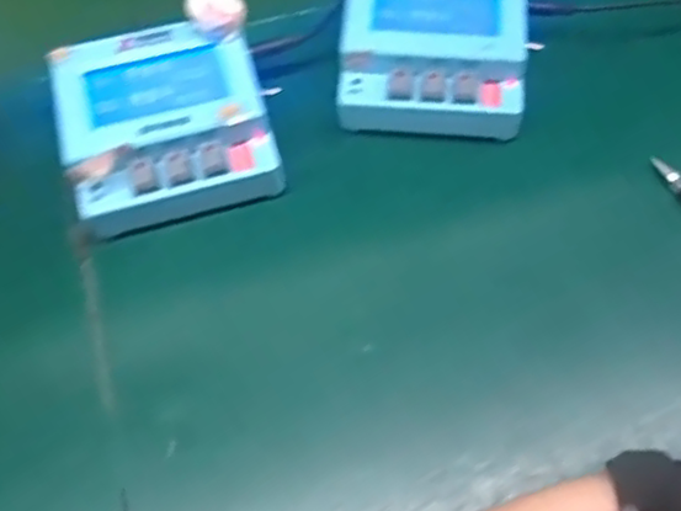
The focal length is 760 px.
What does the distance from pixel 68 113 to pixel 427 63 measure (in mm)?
189

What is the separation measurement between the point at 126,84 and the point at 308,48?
0.13 m

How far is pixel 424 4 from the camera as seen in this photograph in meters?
0.43

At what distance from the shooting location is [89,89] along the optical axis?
0.41m

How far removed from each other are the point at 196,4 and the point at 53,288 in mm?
210

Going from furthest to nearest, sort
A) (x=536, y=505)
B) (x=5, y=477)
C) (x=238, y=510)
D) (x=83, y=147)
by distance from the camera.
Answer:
(x=238, y=510), (x=5, y=477), (x=83, y=147), (x=536, y=505)

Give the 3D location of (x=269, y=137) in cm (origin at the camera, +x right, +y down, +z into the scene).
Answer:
(-3.7, -6.3, 40.6)

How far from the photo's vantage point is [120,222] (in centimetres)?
40.1

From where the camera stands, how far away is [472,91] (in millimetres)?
411

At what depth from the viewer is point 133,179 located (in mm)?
399

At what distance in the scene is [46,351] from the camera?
1.636ft

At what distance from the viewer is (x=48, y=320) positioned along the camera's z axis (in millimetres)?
499

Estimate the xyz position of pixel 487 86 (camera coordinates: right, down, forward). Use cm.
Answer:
(8.2, -9.4, 41.3)

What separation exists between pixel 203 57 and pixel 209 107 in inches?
1.46

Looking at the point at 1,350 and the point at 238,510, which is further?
the point at 238,510

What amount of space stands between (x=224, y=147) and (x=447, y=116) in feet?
0.40

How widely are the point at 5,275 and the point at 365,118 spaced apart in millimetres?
244

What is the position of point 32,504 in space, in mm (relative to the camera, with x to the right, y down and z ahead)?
(-180, 147, 471)

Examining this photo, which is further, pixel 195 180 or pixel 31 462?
pixel 31 462

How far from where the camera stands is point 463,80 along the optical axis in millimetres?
411

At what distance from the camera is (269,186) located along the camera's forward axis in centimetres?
41.0

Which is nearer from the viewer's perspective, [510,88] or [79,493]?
[510,88]

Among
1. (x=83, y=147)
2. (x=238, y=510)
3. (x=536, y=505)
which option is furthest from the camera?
(x=238, y=510)
